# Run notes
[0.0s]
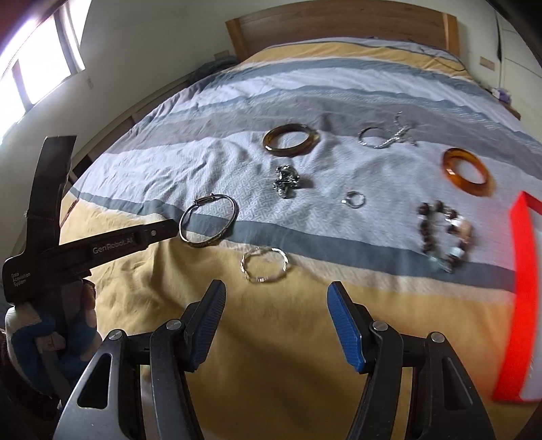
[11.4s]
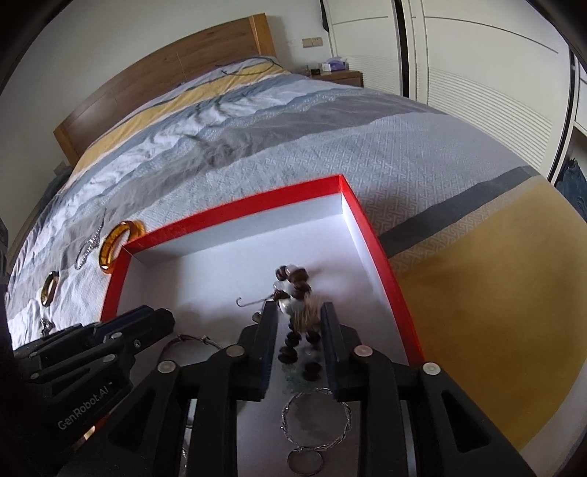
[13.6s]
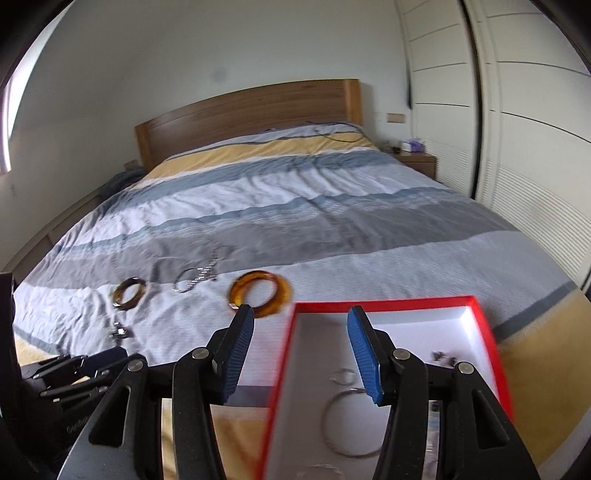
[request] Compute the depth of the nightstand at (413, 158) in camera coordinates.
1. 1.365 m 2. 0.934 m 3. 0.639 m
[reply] 1
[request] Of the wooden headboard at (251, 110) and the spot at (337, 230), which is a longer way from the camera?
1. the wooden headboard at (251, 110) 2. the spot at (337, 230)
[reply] 1
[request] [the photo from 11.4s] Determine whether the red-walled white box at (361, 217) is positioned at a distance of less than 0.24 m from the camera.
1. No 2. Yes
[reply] 2
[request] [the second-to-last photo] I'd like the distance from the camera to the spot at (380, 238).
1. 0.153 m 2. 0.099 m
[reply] 1
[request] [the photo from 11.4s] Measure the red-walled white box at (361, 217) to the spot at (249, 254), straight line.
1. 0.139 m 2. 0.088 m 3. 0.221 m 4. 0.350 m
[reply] 2
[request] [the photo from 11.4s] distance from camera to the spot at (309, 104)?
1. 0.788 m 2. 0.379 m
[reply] 2
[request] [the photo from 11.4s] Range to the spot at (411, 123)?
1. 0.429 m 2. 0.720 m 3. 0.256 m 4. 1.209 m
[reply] 3
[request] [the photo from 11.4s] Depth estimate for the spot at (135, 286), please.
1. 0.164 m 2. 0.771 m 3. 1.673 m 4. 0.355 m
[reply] 1
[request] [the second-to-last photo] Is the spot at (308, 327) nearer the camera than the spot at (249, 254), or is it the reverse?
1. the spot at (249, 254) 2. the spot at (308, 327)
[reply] 2
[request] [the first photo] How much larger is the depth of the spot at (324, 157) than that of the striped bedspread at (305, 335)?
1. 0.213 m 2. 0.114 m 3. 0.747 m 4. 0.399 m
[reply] 2
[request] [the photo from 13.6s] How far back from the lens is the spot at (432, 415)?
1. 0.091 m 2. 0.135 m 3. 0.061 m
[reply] 2
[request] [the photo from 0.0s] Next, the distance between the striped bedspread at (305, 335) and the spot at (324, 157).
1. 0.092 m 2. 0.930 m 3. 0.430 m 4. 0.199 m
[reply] 4
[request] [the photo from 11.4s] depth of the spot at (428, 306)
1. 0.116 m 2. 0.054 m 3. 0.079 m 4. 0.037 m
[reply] 1
